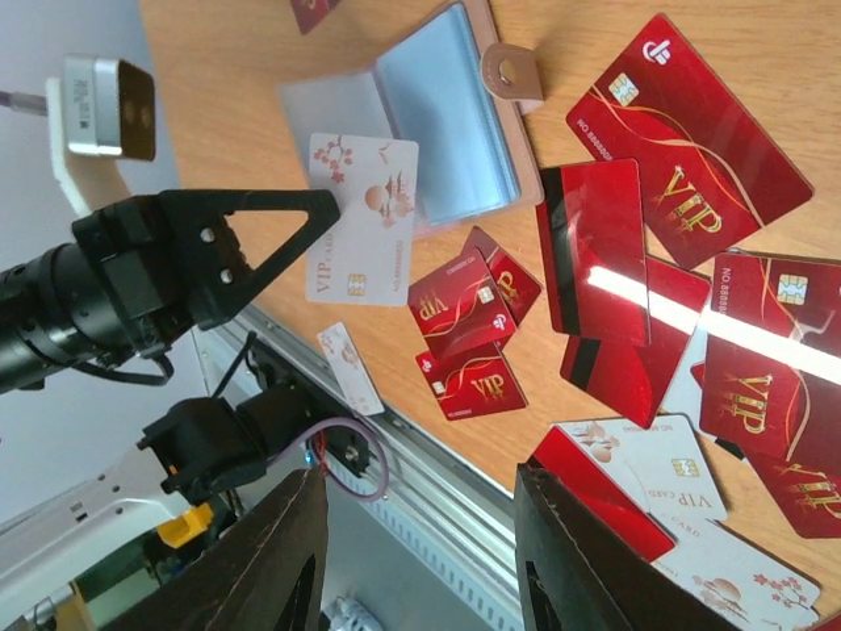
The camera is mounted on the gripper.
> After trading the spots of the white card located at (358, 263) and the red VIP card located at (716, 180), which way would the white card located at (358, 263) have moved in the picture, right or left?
right
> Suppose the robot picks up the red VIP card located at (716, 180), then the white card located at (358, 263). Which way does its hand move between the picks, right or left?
left
